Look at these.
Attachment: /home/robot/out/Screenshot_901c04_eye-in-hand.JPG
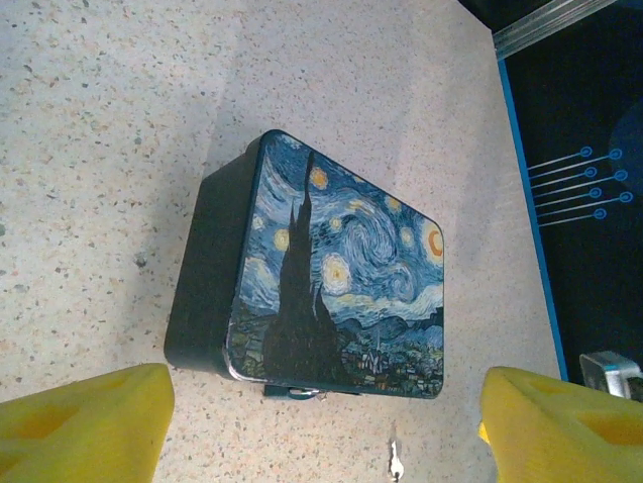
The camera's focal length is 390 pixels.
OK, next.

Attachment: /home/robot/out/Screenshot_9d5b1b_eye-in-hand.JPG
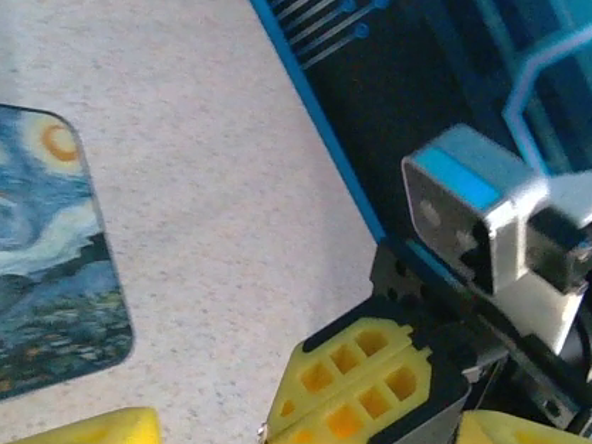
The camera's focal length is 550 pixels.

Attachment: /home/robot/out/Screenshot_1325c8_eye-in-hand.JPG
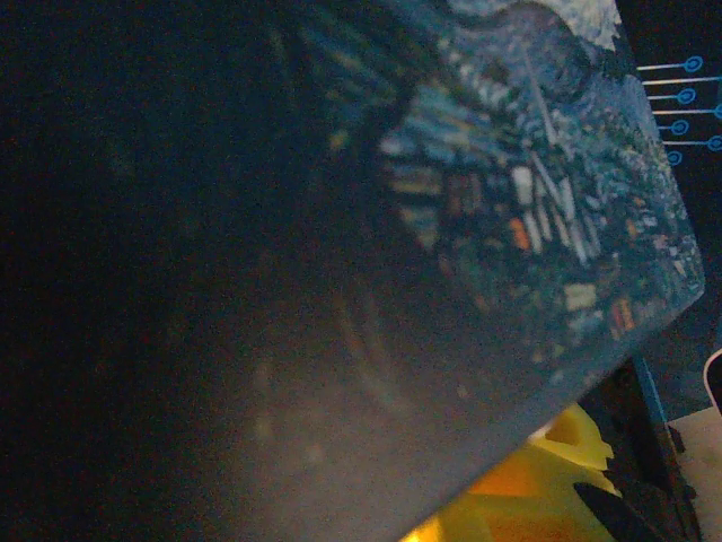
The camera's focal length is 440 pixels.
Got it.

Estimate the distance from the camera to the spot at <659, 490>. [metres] 0.112
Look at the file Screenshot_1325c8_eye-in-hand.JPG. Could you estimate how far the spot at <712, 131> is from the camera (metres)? 0.513
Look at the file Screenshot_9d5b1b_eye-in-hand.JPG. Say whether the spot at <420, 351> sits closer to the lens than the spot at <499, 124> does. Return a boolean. True
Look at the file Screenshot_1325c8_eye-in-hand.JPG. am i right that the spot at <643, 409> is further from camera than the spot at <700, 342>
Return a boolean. False
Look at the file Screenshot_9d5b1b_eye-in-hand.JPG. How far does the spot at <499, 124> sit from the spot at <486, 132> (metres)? 0.018
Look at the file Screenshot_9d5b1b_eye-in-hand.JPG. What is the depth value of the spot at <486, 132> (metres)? 0.683
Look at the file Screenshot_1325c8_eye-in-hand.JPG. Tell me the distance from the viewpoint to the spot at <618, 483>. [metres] 0.109
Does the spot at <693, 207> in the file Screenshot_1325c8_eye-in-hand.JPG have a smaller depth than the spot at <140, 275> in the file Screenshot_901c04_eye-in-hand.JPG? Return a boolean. False
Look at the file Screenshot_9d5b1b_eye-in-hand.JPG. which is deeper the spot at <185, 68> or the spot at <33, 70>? spot at <185, 68>
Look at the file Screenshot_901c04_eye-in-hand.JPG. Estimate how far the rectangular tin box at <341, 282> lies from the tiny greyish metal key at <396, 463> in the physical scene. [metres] 0.207
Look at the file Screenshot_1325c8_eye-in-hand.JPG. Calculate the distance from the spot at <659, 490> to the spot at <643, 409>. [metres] 0.023
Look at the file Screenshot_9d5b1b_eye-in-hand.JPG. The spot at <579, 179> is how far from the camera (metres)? 0.161
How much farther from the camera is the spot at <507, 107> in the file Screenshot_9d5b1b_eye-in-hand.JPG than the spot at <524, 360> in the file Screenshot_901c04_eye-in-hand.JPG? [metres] 0.113
